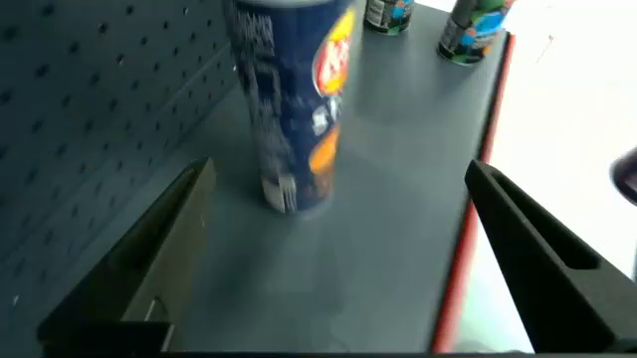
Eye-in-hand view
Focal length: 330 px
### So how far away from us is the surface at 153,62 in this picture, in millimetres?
279

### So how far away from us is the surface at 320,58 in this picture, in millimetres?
164

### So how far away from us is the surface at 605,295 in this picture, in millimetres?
72

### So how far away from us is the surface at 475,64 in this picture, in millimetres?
422

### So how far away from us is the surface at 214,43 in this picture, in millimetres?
344

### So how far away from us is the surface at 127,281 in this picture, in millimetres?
72

